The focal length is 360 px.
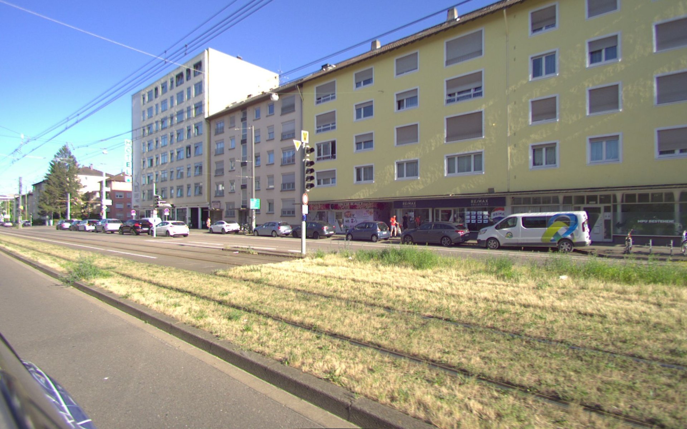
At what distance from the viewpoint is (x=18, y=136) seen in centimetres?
2427

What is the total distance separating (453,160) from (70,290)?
24.5 m

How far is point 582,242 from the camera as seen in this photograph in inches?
684

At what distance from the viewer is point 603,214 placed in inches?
814

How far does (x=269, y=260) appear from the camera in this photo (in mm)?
13441

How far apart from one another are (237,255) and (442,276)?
30.2 ft

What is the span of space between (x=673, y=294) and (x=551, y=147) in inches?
725

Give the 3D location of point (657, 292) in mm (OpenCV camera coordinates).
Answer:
(5827, 1398, 6507)

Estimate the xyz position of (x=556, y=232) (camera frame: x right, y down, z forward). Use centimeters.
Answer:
(1105, 93, 1803)

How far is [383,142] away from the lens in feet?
99.9

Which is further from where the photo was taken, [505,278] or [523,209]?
[523,209]

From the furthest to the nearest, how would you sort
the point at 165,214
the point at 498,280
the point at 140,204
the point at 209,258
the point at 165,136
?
the point at 140,204 > the point at 165,136 > the point at 165,214 > the point at 209,258 > the point at 498,280

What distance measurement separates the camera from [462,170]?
26.3 metres

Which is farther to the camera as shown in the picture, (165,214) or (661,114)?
(165,214)

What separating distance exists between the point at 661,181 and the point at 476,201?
31.7 ft

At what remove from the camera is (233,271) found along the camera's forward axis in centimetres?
1010

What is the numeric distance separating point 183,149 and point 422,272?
52.5 metres

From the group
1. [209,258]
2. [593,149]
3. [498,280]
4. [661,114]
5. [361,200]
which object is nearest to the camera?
[498,280]

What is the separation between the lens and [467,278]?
28.1ft

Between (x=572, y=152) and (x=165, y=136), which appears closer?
(x=572, y=152)

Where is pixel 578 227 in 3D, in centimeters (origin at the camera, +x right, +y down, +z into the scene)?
(1176, 67, 1746)

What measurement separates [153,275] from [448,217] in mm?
26598

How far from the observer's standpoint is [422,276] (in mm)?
8812
